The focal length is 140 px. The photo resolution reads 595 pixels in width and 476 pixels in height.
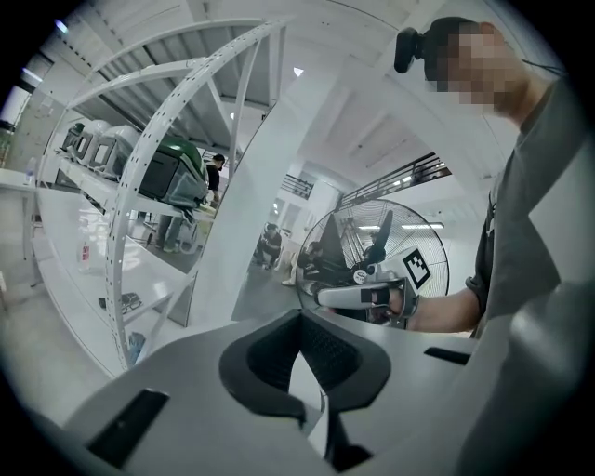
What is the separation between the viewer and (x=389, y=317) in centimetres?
18.0

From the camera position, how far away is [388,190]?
346.5 cm

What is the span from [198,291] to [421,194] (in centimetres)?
347.4

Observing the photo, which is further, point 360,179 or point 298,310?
point 360,179

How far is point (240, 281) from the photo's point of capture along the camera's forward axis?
0.670m

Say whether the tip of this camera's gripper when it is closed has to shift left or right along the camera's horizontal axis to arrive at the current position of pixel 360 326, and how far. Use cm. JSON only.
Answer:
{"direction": "right", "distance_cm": 3.1}

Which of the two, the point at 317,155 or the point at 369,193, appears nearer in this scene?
the point at 369,193

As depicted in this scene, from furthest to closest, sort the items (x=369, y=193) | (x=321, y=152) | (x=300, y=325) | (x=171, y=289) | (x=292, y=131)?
1. (x=321, y=152)
2. (x=369, y=193)
3. (x=292, y=131)
4. (x=171, y=289)
5. (x=300, y=325)

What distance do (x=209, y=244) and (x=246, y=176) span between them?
0.389 metres

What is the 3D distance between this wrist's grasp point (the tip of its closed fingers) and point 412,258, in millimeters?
186

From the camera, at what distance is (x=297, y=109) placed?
25.78 inches

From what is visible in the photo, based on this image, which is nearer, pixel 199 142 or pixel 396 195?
pixel 199 142

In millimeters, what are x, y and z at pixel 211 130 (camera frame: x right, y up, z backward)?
(-443, 568, -560)

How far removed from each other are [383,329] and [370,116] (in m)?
5.635

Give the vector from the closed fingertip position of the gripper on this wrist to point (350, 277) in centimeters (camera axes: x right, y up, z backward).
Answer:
(25.5, -13.6, -54.2)

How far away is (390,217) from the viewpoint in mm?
600

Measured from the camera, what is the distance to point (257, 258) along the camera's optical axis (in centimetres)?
304.1

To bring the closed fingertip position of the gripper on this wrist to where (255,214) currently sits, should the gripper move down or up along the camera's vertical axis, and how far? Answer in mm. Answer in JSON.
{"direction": "up", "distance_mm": 174}

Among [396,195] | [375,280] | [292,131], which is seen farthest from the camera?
[396,195]

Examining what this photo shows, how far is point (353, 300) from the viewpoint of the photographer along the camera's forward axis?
17.4cm

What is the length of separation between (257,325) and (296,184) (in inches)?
239.71

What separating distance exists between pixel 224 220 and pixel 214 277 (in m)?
0.294

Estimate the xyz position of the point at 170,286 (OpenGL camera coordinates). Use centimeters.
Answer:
(-65.1, -24.8, -56.4)

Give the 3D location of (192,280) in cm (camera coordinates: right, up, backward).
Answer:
(-56.4, -22.6, -65.2)

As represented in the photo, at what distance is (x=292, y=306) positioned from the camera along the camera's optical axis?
1876 millimetres

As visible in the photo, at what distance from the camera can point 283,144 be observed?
66.0 centimetres

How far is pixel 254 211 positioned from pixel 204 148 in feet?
2.005
